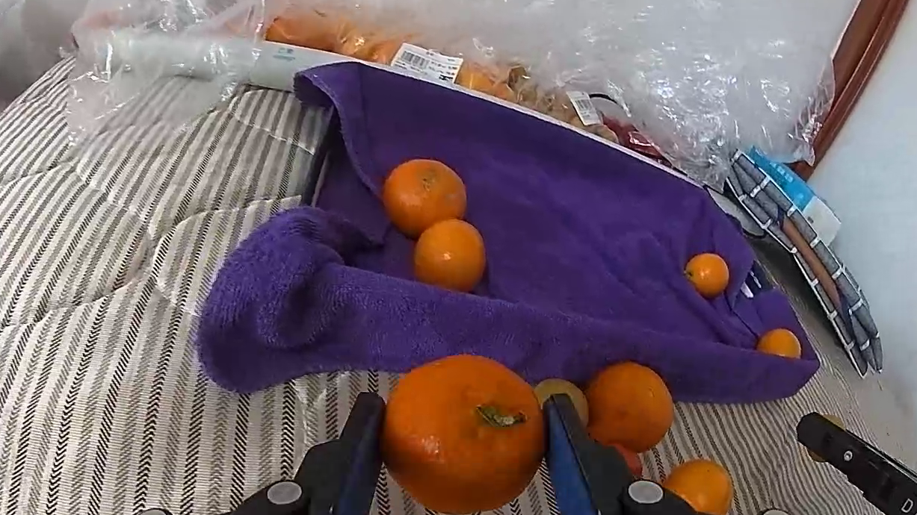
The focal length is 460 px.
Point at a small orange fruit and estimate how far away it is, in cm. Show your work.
Pixel: (423, 192)
Endpoints: (386, 210), (459, 178)
Apparent size = sqrt((459 - 386)^2 + (210 - 178)^2) = 80 px
Physical size ≈ 3.8 cm
Distance from the camera = focal length * physical size / apparent size = 460 * 3.8 / 80 = 21.9 cm
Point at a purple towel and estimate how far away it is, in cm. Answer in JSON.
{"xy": [589, 233], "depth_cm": 28.7}
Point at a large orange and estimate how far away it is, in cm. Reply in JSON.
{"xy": [701, 482], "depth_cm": 15.5}
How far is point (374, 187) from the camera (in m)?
0.228
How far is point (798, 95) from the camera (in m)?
0.329
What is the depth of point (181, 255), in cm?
17.2
